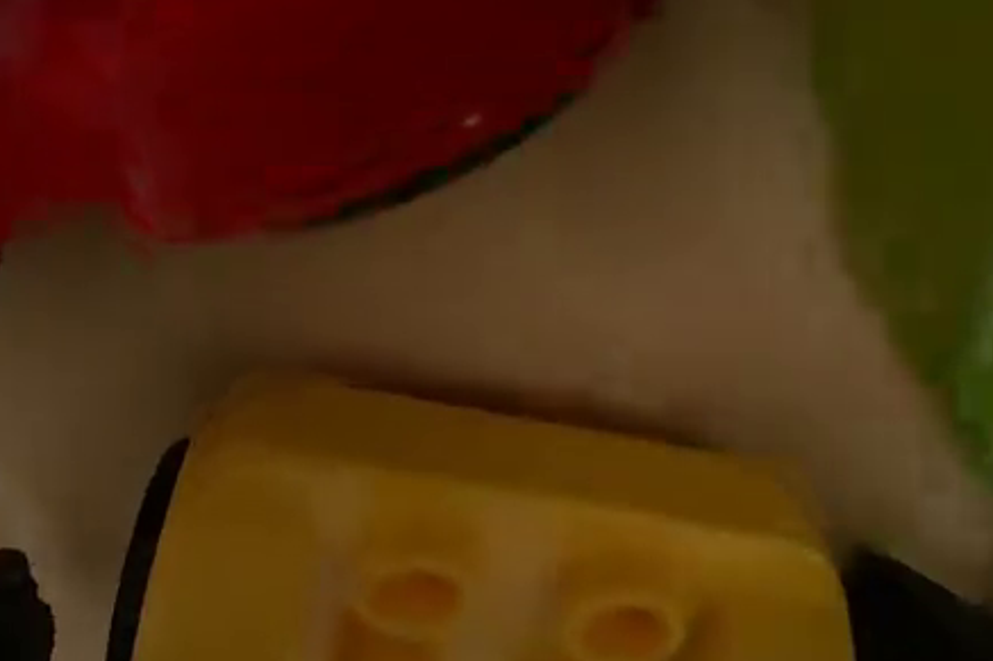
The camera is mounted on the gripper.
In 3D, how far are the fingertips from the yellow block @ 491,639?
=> 25mm
